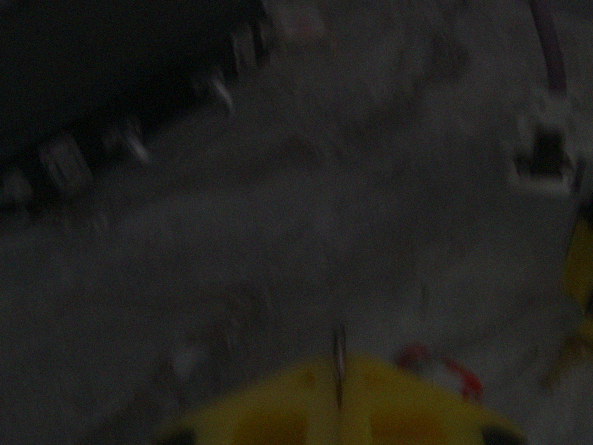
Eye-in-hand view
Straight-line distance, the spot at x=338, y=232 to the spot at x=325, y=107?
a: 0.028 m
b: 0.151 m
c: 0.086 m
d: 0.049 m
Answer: b
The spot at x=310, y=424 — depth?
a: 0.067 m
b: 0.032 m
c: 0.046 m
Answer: a
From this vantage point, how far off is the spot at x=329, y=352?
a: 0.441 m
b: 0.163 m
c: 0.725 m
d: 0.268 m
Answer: d
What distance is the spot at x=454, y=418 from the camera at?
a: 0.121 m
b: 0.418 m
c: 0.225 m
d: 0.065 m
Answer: d
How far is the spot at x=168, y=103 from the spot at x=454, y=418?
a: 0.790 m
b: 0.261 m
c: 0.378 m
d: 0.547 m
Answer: c
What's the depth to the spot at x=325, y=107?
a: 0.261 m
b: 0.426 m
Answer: b
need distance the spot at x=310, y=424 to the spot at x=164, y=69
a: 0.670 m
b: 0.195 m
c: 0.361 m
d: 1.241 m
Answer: c
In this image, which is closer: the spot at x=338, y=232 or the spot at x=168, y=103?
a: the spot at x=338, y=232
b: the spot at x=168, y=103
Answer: a
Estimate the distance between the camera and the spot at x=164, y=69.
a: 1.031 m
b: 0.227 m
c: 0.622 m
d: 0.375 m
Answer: d
